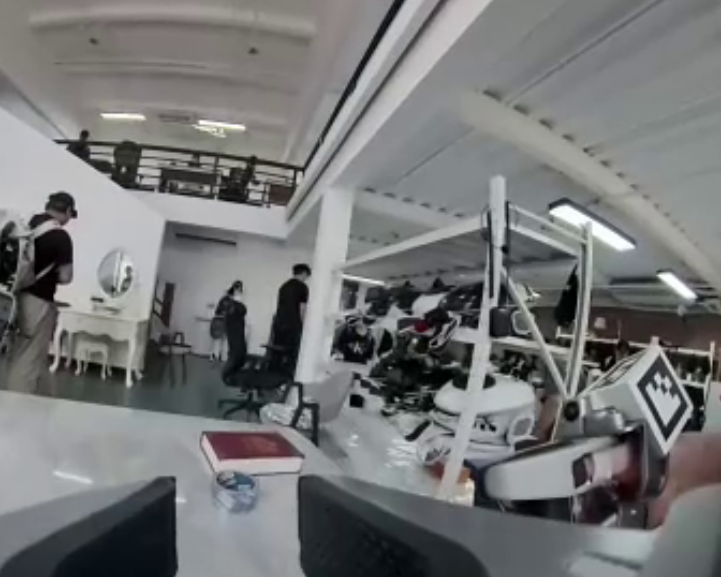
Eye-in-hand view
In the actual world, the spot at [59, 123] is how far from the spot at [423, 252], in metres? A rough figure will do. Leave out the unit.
9.1
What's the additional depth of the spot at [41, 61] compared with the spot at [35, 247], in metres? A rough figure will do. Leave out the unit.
2.6
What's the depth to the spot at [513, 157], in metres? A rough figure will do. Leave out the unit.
2.8
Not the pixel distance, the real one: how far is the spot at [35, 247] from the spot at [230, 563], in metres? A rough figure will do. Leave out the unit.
2.3
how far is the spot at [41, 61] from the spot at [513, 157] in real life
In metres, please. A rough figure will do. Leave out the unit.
8.9
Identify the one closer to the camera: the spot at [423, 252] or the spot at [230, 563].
spot at [230, 563]
